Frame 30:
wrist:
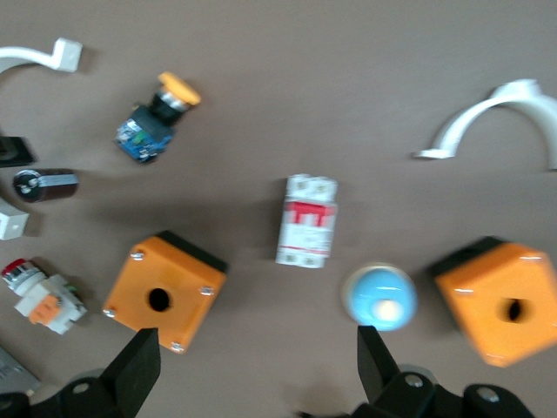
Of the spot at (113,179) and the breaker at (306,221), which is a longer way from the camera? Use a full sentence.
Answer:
Of the spot at (113,179) and the breaker at (306,221), the one sitting further away is the spot at (113,179).
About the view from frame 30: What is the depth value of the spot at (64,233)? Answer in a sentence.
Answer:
The distance from the camera to the spot at (64,233) comes out to 13.5 inches.
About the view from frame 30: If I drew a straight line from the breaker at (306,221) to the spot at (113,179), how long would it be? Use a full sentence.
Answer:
From the breaker at (306,221) to the spot at (113,179) it is 8.0 inches.
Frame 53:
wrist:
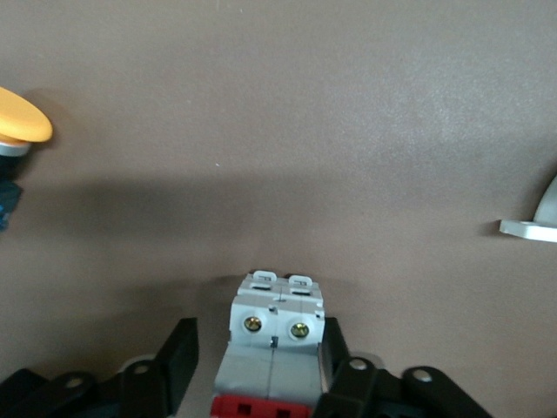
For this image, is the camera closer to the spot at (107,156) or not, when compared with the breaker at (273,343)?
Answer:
no
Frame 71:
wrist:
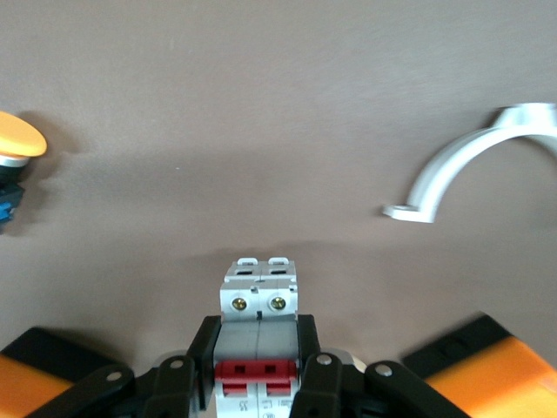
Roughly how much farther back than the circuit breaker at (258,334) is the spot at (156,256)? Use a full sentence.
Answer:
The depth gap between the circuit breaker at (258,334) and the farther spot at (156,256) is 3.3 inches.
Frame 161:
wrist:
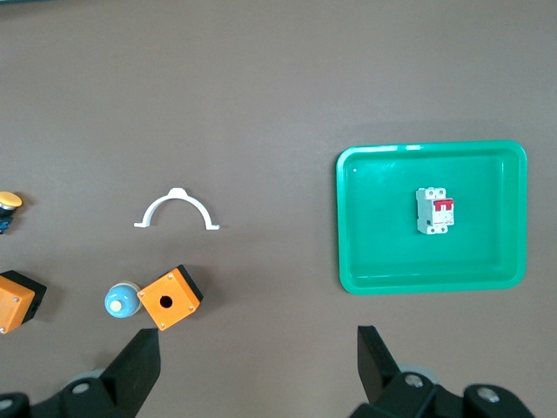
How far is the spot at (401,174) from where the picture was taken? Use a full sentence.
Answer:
The camera is separated from the spot at (401,174) by 24.0 inches.
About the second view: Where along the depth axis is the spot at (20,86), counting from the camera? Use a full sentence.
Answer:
The spot at (20,86) has a depth from the camera of 6.2 inches.
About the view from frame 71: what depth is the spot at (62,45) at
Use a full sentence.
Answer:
The photo places the spot at (62,45) at a depth of 7.7 inches.
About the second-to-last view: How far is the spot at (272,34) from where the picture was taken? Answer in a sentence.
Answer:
The distance from the camera to the spot at (272,34) comes out to 7.7 inches.
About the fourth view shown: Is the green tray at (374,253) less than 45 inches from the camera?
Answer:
yes
